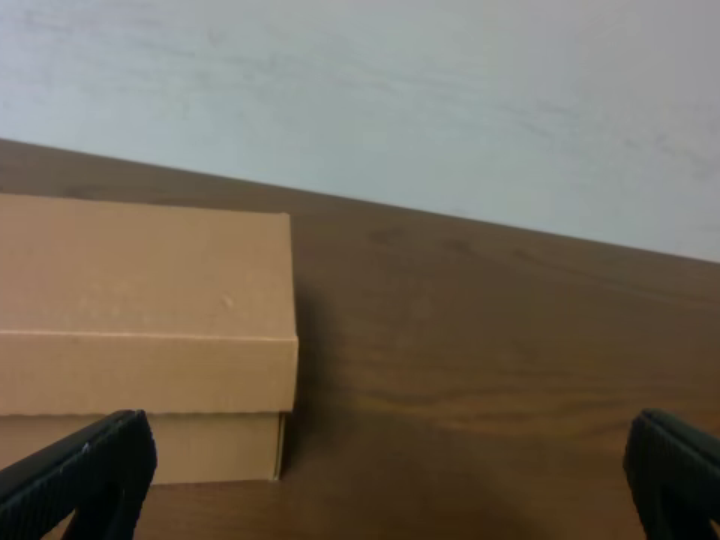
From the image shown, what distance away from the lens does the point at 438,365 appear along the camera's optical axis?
37.3cm

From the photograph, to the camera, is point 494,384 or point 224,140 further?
point 224,140

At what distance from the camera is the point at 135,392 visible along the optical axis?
8.50 inches

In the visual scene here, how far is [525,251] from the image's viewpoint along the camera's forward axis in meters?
0.565

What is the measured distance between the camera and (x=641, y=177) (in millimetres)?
575

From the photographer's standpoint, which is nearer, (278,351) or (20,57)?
(278,351)

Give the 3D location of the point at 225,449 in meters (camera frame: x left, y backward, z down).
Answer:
(0.068, -0.253, 0.092)

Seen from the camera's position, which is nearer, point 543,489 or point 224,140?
point 543,489

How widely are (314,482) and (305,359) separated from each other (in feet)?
0.332

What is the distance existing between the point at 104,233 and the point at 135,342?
0.319 feet

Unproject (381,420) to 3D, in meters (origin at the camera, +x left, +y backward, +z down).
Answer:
(-0.015, -0.319, 0.099)

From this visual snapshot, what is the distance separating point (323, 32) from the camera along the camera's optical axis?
53.1cm

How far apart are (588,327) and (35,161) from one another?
24.80 inches

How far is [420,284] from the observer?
46.9cm

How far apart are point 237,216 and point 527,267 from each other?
344 mm

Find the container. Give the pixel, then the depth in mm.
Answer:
[104, 324], 207 mm

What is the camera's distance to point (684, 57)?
507 millimetres

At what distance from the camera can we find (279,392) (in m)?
0.226
